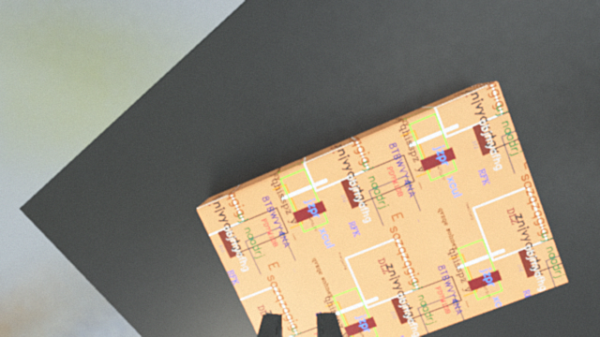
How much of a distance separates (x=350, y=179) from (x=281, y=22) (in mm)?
122

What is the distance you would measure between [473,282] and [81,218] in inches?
11.83

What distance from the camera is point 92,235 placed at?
300 millimetres

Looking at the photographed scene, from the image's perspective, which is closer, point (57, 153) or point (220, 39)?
point (220, 39)

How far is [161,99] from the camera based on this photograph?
0.920ft

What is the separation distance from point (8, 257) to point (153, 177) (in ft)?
3.679

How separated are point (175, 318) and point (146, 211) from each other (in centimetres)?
9.3

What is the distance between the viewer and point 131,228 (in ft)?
0.976

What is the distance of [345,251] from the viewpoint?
262 mm

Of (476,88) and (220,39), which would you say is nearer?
(476,88)

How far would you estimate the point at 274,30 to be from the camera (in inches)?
10.61

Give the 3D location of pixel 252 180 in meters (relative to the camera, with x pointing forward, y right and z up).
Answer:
(0.283, -0.036, -0.009)

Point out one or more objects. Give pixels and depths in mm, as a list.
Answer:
- book (392, 226): 257 mm

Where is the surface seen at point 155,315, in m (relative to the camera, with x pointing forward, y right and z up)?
(0.309, -0.119, -0.121)

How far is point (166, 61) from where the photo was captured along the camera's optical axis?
0.989 meters

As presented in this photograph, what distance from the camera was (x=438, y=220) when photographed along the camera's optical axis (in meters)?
0.256

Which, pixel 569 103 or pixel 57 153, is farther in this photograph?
pixel 57 153

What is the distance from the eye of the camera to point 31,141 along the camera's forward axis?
103.7 cm
